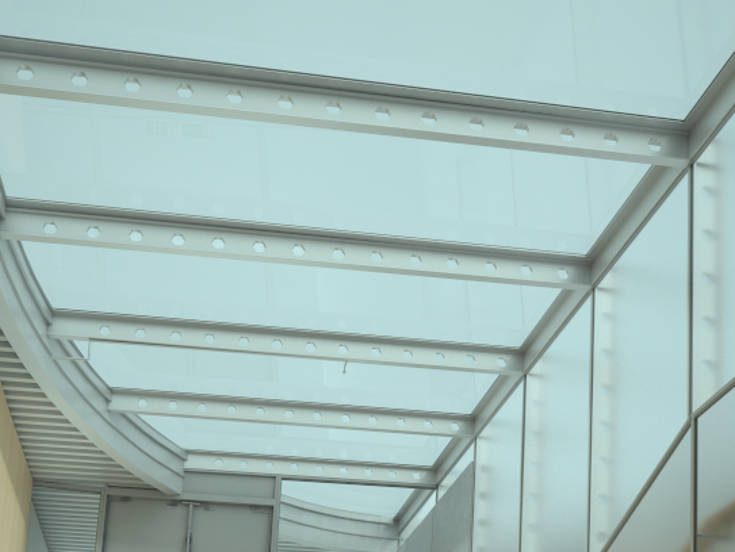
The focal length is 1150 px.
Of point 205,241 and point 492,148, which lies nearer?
point 492,148

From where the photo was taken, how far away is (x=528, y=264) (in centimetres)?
967

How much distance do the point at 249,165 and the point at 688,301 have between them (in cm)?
310

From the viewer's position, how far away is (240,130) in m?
8.27

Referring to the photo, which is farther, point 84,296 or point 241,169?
point 84,296

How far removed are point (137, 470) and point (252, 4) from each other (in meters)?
6.64

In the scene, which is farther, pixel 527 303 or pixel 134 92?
pixel 527 303

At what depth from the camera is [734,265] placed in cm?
720

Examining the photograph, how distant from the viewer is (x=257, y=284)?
33.2 feet

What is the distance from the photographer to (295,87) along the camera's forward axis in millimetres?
7834

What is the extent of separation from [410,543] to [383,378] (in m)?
2.84

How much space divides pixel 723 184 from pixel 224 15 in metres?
3.09

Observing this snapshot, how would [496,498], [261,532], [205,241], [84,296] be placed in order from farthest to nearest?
[261,532]
[496,498]
[84,296]
[205,241]

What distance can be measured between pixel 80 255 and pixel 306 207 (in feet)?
6.32

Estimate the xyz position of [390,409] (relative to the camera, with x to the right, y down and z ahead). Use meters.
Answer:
(0.24, 1.34, 12.52)

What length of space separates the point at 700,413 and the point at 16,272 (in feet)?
23.3

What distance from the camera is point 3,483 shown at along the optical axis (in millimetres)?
11011

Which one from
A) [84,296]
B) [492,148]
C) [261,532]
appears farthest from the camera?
[261,532]

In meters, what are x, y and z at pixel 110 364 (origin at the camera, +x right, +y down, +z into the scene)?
(-2.48, 0.82, 11.55)

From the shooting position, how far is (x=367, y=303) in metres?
10.4

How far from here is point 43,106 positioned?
26.4 feet

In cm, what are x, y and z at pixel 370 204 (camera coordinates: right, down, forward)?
(2, -47, 906)

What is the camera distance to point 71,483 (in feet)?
43.7
